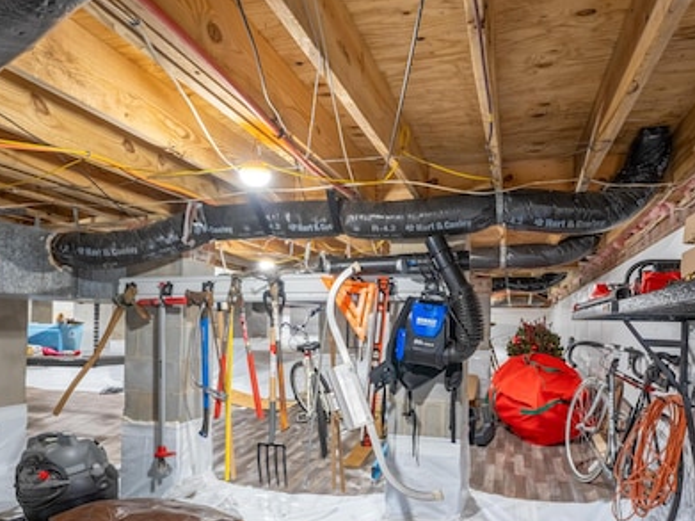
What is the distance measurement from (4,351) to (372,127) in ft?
14.4

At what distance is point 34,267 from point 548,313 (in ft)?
36.8

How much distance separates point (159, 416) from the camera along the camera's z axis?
172 inches

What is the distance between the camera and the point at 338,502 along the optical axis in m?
4.16

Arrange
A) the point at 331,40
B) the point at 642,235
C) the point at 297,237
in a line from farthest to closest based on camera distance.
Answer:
the point at 642,235 → the point at 297,237 → the point at 331,40

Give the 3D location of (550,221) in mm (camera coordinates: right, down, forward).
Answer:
(1016, -188, 3077)

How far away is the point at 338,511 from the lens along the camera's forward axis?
4.05 m

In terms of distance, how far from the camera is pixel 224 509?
163 inches

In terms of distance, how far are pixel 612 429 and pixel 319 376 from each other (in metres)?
2.55

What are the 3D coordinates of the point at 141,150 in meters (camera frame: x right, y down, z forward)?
(-1.11, -0.59, 3.04)

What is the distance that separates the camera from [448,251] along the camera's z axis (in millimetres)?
3438

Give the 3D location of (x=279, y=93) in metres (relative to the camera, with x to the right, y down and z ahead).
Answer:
(-0.26, -0.61, 2.17)

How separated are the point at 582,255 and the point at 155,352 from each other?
330 centimetres

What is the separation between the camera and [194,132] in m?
2.71

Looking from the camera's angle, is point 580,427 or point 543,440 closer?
point 580,427

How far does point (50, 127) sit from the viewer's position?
2.48 meters

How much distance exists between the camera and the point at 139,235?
12.1 feet

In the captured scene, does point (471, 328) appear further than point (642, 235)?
No

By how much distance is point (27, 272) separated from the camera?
12.6 feet

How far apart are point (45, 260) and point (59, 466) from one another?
61.5 inches

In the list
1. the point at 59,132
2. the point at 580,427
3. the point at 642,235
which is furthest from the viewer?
the point at 580,427

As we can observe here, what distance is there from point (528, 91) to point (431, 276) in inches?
52.7

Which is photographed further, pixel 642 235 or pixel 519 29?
pixel 642 235
